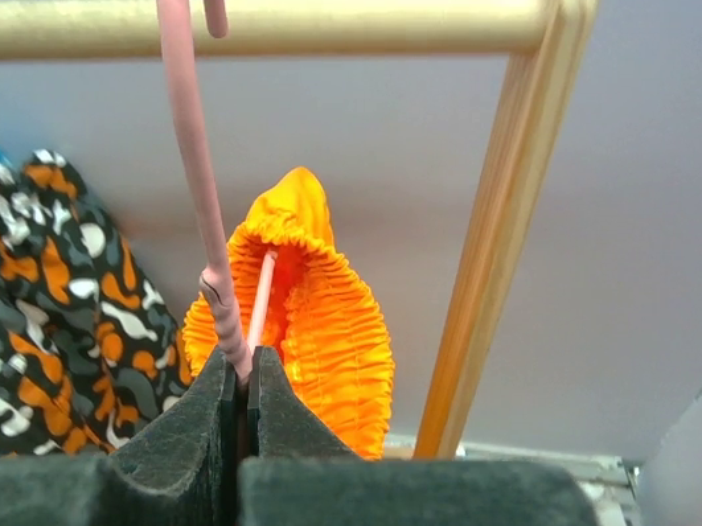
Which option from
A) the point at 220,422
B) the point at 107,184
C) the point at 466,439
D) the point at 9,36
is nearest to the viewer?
the point at 220,422

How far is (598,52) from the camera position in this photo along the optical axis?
1.440ft

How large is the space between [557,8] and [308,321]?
173 millimetres

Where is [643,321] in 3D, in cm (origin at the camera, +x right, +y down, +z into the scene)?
(28.5, 5.9, 60.5)

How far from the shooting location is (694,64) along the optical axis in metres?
0.443

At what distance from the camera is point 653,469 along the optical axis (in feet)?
2.399

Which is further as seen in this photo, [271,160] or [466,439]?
[466,439]

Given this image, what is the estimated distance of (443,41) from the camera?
10.72 inches

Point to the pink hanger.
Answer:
[191, 163]

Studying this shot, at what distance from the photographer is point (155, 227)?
545 millimetres

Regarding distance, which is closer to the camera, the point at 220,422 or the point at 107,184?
the point at 220,422

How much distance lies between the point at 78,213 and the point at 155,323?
13.1cm

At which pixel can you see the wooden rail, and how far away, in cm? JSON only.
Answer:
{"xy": [39, 24], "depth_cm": 24.7}

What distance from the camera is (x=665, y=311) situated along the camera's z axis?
595 millimetres

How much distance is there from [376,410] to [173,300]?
1.448 ft

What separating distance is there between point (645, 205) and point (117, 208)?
47.1cm

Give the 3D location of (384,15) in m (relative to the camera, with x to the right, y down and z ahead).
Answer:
(0.014, -0.111, 0.266)

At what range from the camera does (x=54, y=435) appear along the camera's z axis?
37.8 cm

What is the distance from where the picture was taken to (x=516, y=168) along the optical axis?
0.311 m
